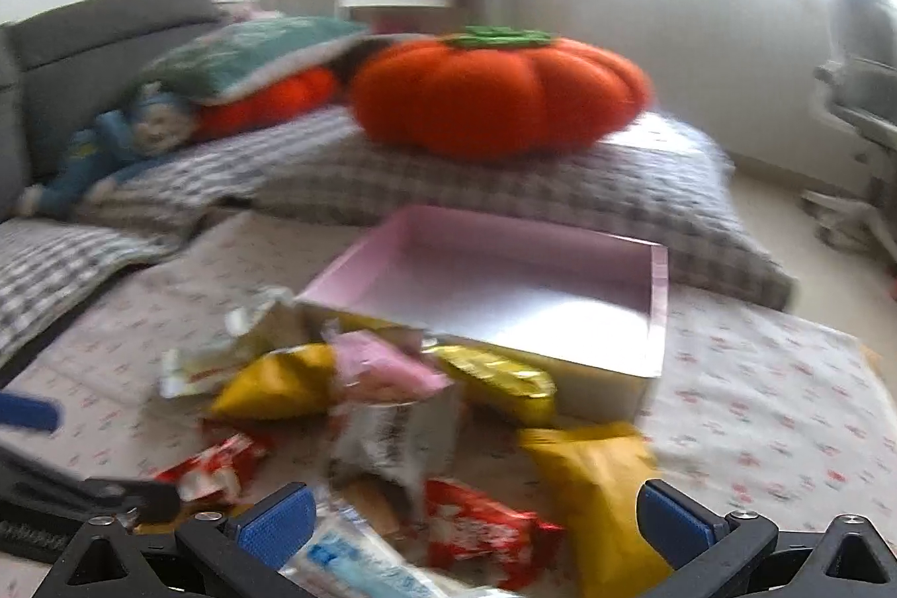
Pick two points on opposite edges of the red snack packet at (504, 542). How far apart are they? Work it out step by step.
Physical size ≈ 6.3 cm
Edges: (429, 520), (553, 557)
Apparent size = √((553 - 429)² + (557 - 520)²) = 129 px
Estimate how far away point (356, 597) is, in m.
0.189
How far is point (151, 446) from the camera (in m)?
0.289
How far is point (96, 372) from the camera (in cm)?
34.7
